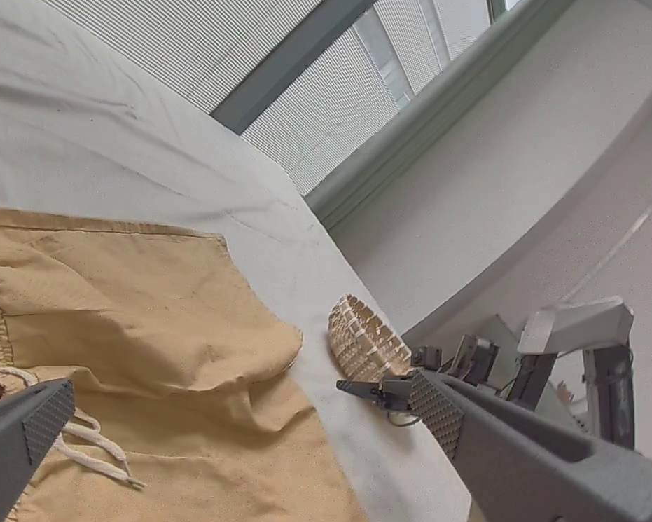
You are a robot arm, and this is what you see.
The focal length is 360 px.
point <504, 270> observed depth (millimeters)	2466
point <127, 511> observed depth (millimeters)	206
point <519, 173> observed depth (millimeters)	2052
point <110, 198> observed depth (millimeters)	402
point <75, 130> observed depth (millimeters)	411
point <496, 87> observed depth (millimeters)	2140
